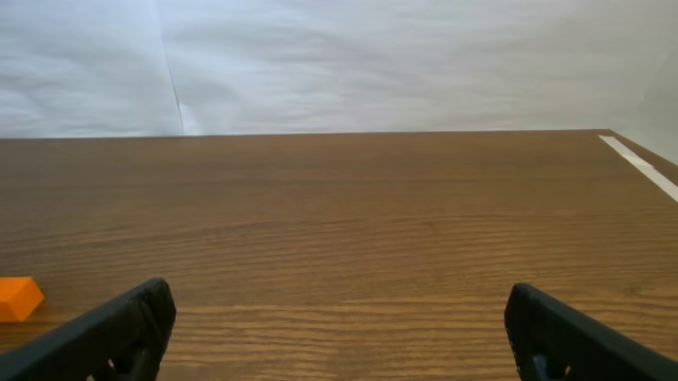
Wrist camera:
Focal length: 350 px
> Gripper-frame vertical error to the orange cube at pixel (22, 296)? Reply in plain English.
The gripper's vertical error to the orange cube at pixel (22, 296), expressed in its own frame, is 142mm down.
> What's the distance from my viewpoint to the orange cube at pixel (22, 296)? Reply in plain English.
The camera is separated from the orange cube at pixel (22, 296) by 293mm.
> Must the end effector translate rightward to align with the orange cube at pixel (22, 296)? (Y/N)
N.
